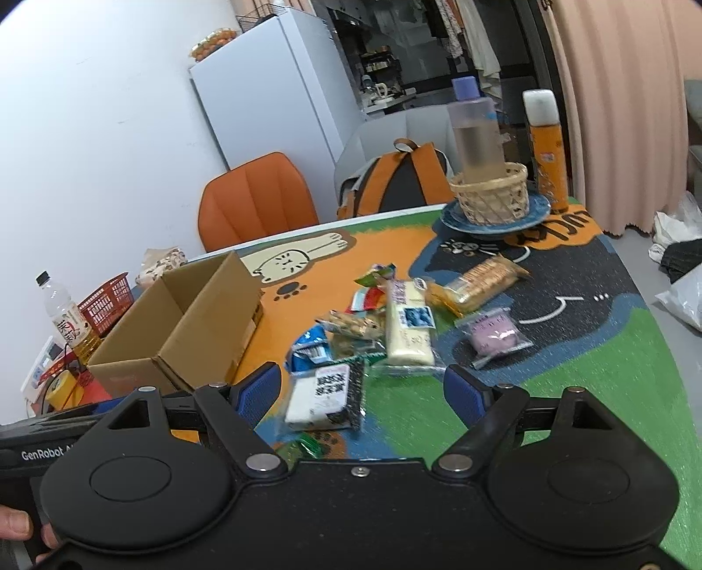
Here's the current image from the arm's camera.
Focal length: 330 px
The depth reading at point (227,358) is 334 millimeters.
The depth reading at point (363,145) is 972 millimeters.
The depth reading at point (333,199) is 1283 millimeters.
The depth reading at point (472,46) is 1823 millimeters.
